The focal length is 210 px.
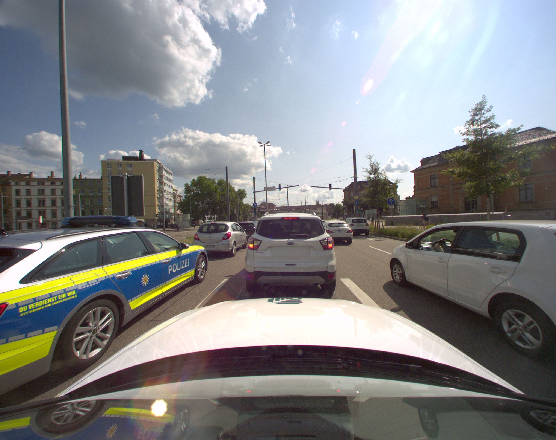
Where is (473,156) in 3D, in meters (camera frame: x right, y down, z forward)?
(8.16, -2.60, 8.85)

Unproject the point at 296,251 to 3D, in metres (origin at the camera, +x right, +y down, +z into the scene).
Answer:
(0.26, 0.58, 3.71)

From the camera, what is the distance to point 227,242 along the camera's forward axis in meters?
8.37

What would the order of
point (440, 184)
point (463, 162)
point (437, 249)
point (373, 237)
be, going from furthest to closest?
point (440, 184)
point (373, 237)
point (463, 162)
point (437, 249)

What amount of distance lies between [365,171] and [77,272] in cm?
2114

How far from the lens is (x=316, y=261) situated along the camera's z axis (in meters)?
3.68

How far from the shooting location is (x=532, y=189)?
30014 mm

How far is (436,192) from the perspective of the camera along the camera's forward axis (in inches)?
1636

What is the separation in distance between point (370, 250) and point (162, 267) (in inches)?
354

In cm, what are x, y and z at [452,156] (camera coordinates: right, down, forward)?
(750, -267, 912)

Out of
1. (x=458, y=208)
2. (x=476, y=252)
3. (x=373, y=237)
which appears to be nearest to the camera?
(x=476, y=252)

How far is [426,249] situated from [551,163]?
4279 cm

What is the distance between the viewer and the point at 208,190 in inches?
3012

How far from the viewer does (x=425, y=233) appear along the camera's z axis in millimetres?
4050

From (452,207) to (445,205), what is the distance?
170 centimetres

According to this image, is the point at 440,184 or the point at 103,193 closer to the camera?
the point at 440,184

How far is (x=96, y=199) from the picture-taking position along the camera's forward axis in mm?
67620

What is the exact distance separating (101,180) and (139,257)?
86807 mm

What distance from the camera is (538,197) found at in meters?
29.6

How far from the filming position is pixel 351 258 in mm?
8013

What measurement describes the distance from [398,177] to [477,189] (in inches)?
429

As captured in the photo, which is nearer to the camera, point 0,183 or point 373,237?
point 373,237
